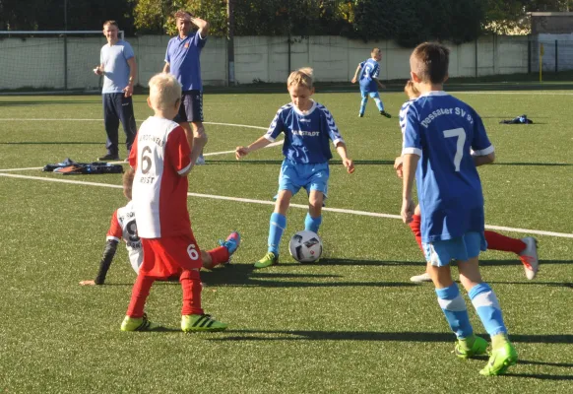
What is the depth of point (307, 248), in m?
12.089
